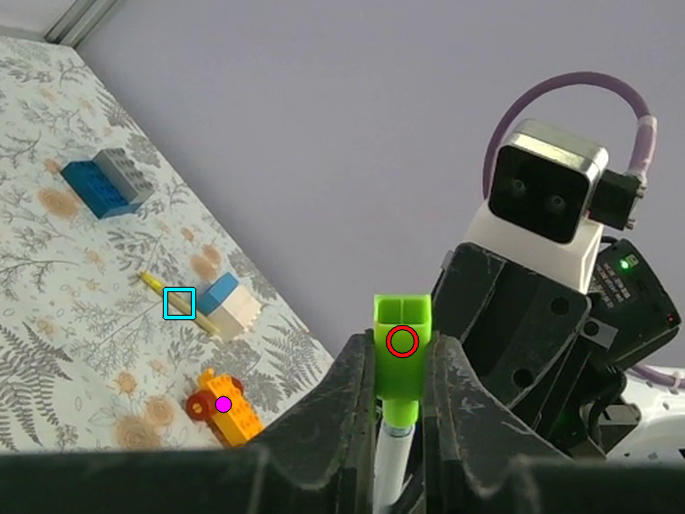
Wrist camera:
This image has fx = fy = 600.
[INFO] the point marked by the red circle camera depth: 5.1 inches
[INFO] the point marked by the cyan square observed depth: 26.7 inches
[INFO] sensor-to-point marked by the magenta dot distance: 23.1 inches
